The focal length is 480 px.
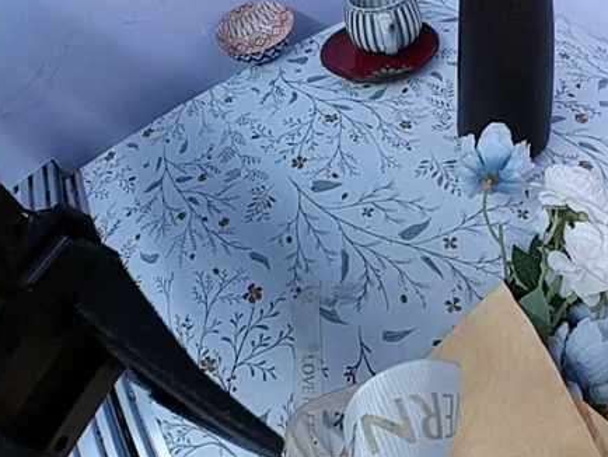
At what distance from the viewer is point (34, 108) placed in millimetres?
612

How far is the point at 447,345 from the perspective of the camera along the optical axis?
312 mm

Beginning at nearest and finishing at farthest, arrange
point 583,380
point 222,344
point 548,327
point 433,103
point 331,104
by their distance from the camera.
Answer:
point 583,380 < point 548,327 < point 222,344 < point 433,103 < point 331,104

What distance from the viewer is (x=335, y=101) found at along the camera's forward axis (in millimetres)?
571

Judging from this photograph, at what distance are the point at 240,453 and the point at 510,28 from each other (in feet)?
1.30

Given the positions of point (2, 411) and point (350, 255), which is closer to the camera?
point (2, 411)

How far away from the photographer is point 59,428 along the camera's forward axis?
144mm

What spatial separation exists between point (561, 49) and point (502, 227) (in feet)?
1.03

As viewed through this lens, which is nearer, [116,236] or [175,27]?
[116,236]

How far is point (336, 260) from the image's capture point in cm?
43.2

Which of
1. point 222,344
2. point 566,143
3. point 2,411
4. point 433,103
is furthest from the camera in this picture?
point 433,103

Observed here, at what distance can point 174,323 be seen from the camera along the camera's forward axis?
43.5 cm

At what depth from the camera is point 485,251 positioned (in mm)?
397

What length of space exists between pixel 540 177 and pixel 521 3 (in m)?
0.18

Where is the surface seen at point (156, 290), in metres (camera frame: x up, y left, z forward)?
(-0.062, 0.150, 0.465)

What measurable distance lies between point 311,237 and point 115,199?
10.79 inches

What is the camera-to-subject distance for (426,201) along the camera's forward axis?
1.462 ft

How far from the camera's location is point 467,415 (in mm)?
246

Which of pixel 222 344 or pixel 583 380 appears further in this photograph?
pixel 222 344

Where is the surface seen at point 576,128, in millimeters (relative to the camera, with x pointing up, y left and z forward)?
(111, -294, 452)

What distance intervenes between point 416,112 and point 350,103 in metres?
0.08

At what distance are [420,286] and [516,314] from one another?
0.12 meters

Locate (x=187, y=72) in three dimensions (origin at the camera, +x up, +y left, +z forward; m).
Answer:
(0.241, 0.184, 0.702)
